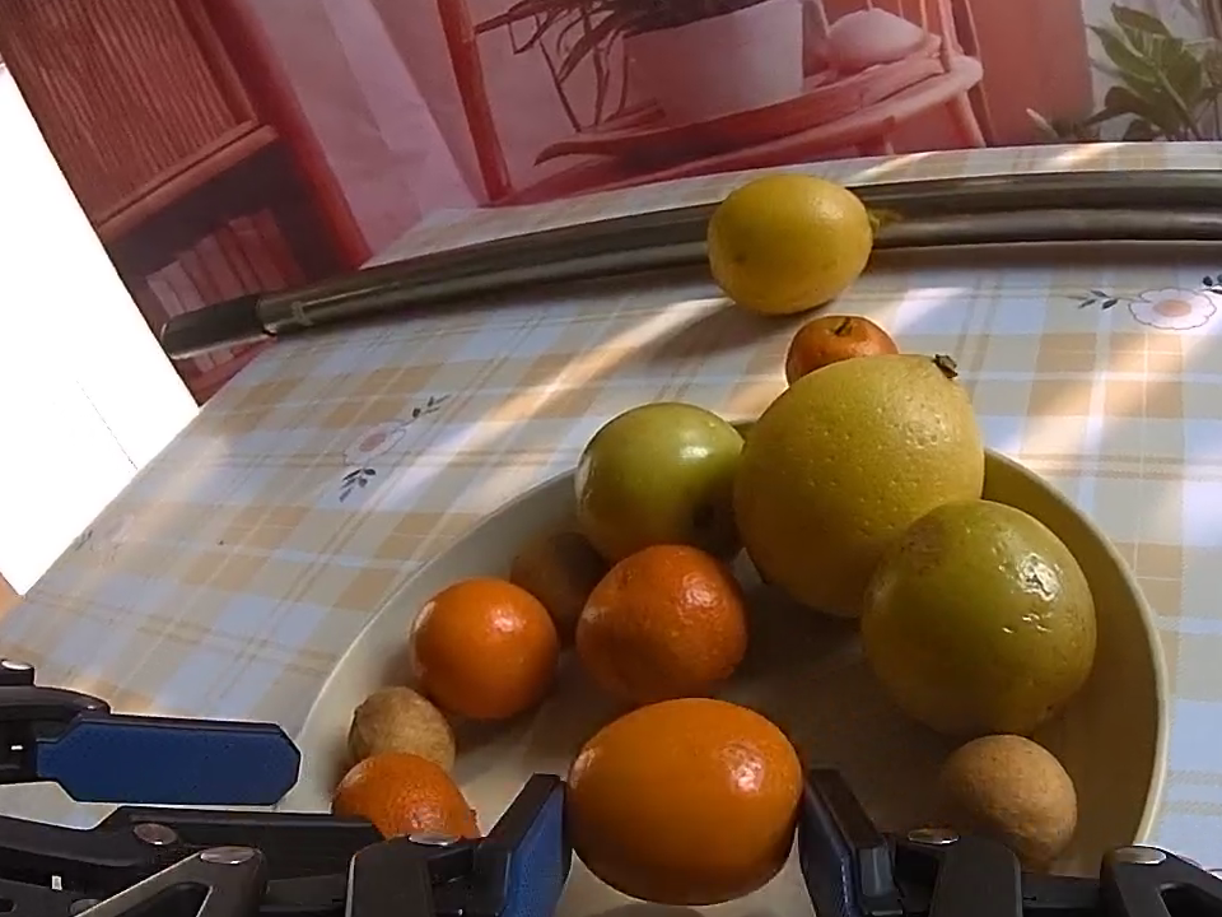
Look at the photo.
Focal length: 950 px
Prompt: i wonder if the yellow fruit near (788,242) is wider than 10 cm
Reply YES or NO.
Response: NO

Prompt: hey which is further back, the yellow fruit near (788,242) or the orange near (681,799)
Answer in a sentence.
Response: It's the yellow fruit.

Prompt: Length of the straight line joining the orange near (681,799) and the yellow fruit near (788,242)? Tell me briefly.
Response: Best guess: 25.1 cm.

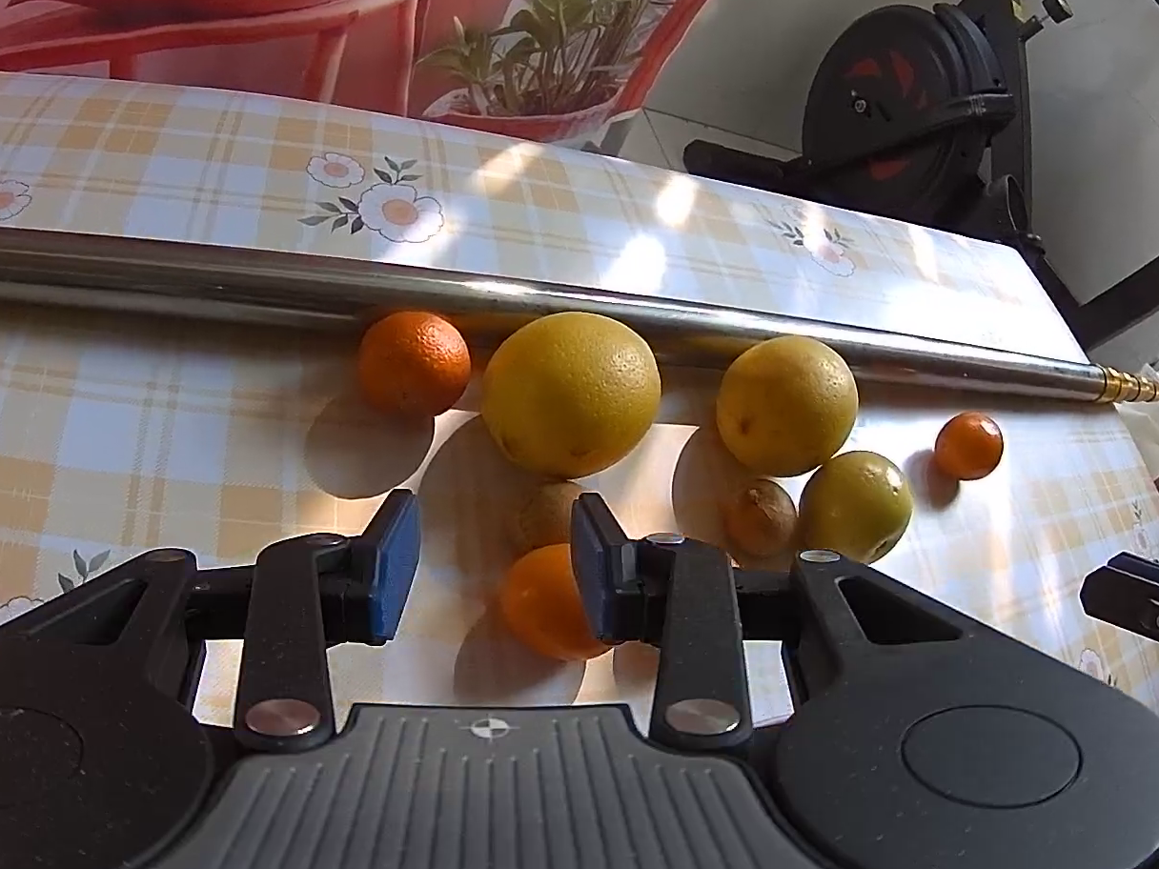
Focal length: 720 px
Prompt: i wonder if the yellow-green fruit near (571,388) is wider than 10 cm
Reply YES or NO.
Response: NO

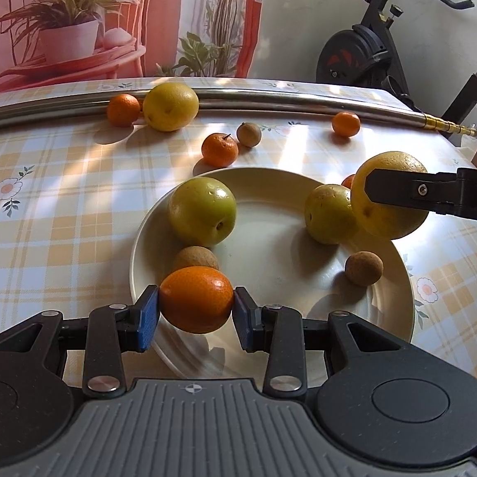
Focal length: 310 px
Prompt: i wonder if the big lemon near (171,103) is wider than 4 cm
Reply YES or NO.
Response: YES

